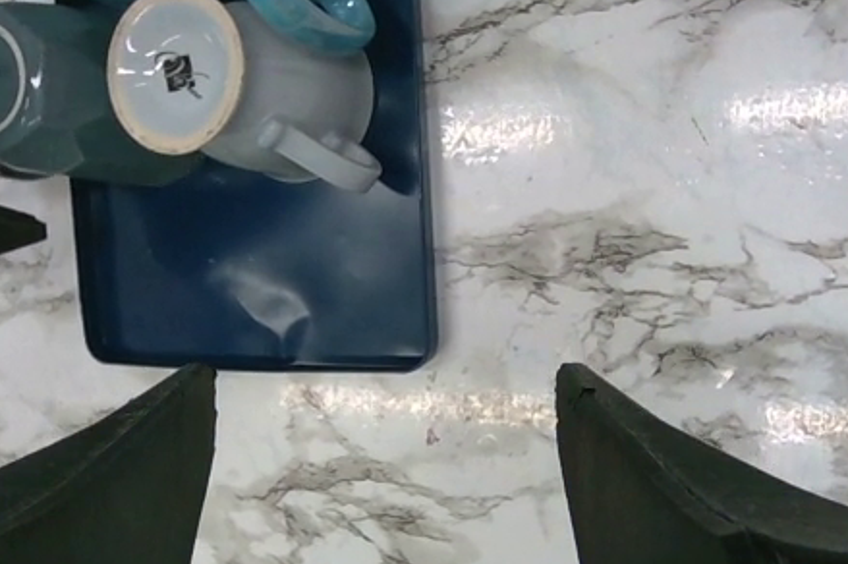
- How far is the blue tray at <226, 267> from me, looking through this camera?
- 41.2 centimeters
- the mug at <205, 78>, width
- 6.1 centimeters
- The mug at <205, 78> — how long is it?
- 11.8 centimeters
- How far off is the small handle at <339, 29> from whoever took this picture?
- 31.5 centimeters
